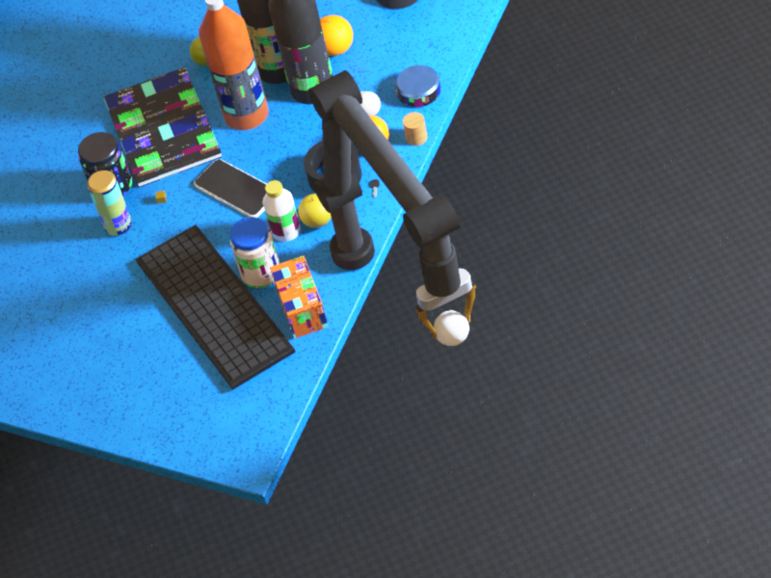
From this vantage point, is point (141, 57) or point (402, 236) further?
point (402, 236)

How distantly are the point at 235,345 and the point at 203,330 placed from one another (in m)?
0.070

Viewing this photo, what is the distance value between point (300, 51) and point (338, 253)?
420mm

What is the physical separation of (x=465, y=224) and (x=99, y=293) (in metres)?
1.147

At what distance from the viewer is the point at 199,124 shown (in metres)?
3.810

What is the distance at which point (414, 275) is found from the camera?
4.435m

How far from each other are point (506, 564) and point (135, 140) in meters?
1.118

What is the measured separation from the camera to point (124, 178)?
3716mm

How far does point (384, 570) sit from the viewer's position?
399.6 centimetres

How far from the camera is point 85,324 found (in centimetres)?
357.0

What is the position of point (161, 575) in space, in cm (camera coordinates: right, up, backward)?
(-45.9, -58.7, -405.9)

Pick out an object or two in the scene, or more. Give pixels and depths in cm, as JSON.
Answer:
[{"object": "jar", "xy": [253, 251], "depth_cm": 347.8}, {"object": "ball", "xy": [451, 328], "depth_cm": 316.3}]

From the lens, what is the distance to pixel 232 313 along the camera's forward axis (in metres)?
3.517

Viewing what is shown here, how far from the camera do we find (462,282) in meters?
3.107

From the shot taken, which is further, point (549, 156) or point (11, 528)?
point (549, 156)

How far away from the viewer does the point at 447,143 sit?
4.658 m

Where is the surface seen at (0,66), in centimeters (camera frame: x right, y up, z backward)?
(-77.7, 44.8, -399.6)

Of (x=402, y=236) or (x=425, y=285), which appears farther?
(x=402, y=236)
